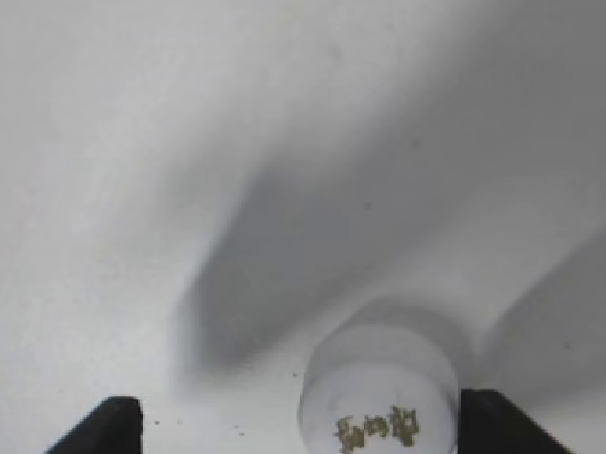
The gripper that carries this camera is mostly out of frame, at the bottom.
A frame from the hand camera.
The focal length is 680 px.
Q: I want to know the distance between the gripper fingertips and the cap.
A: Close to 2.3 cm.
